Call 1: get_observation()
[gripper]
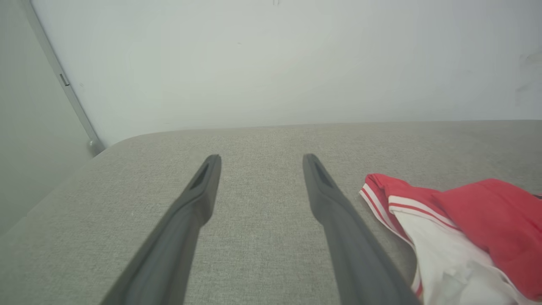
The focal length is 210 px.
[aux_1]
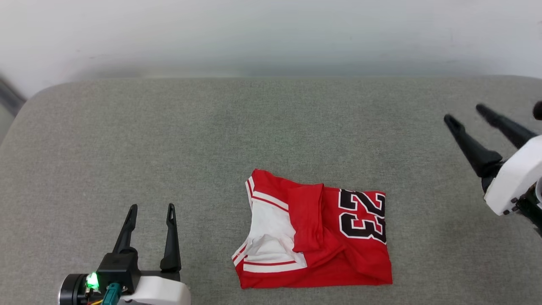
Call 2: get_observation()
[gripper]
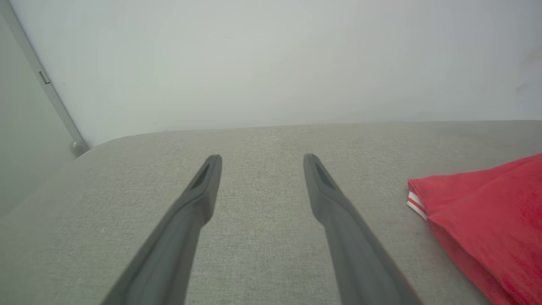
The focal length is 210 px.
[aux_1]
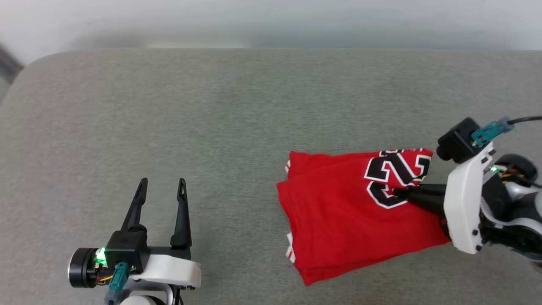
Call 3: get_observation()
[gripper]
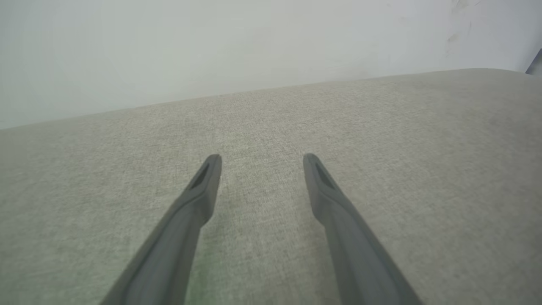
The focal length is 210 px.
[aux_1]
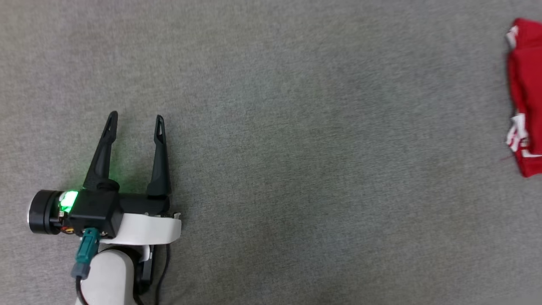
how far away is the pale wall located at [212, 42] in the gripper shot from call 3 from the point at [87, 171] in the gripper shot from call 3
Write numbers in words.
Thirty-three centimetres
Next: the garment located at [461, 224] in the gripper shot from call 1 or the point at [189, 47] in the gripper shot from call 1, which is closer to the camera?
The garment located at [461, 224] in the gripper shot from call 1
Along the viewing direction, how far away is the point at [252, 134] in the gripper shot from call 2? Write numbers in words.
Forty-one centimetres
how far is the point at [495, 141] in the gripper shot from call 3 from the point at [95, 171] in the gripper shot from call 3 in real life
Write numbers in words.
Thirty-two centimetres
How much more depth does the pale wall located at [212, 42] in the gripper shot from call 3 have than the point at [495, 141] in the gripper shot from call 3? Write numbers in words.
Twenty-three centimetres
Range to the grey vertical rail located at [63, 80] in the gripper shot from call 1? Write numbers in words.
Sixty-two centimetres
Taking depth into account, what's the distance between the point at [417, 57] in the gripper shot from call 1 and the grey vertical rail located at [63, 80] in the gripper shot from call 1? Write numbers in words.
One hundred six centimetres
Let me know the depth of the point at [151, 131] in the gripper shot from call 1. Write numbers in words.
Seventy-two centimetres
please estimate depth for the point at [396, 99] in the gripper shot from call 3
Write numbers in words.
Twenty-four centimetres
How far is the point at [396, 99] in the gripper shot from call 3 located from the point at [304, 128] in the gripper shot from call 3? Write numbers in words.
Thirteen centimetres
